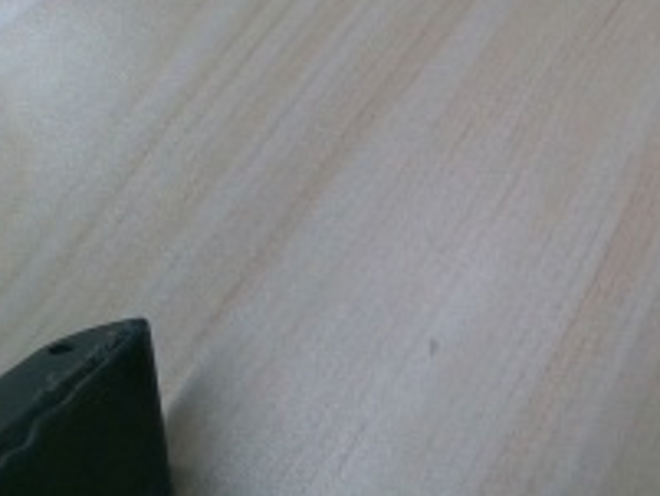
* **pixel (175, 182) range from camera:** 125 mm
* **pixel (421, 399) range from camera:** 100 mm
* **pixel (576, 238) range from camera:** 110 mm
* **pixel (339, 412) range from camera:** 101 mm
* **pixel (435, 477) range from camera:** 94 mm
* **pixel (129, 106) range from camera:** 135 mm
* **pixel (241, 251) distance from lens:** 117 mm
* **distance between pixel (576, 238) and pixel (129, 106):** 82 mm
